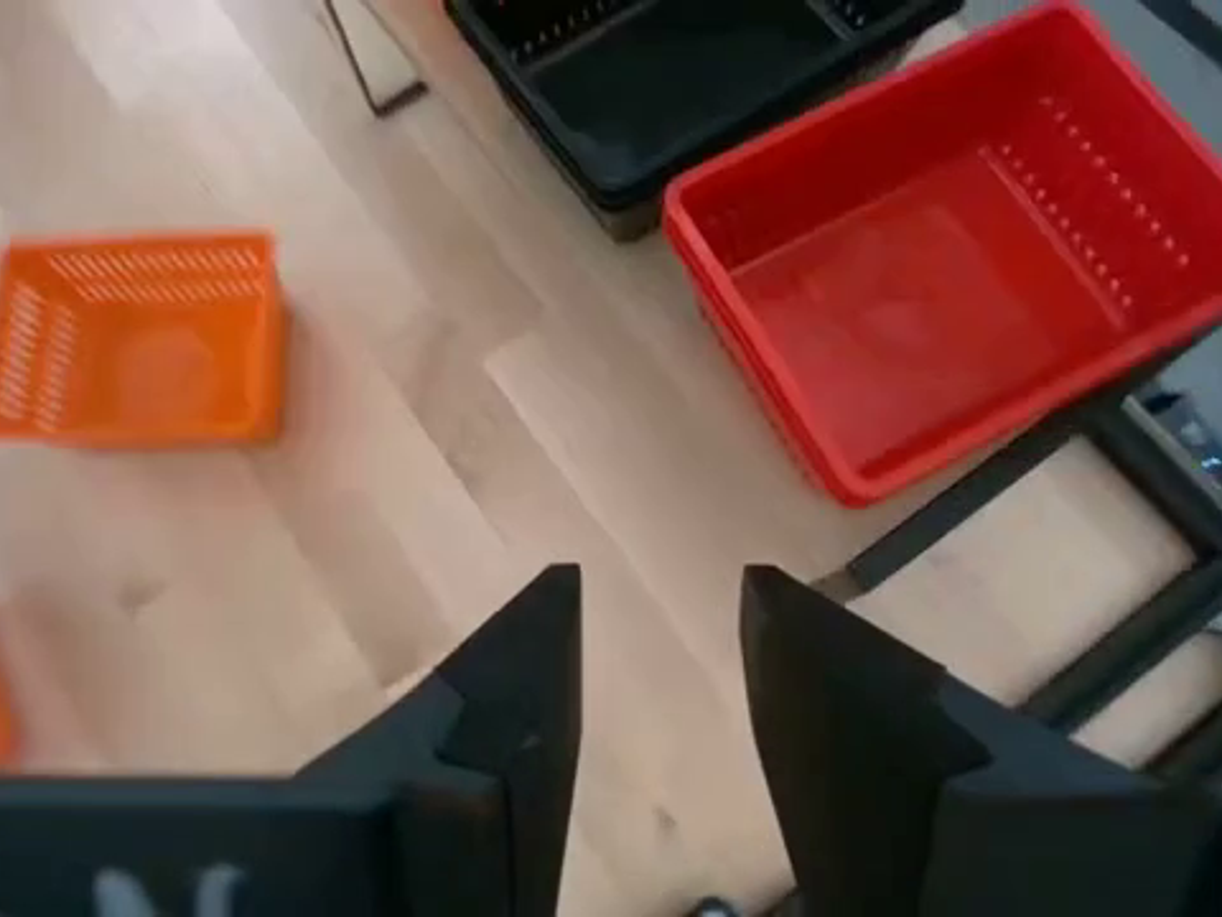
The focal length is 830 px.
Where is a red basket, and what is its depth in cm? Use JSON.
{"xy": [963, 255], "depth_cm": 31.2}
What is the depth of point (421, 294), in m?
0.49
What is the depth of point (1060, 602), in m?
0.43
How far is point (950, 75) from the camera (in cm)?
27.4
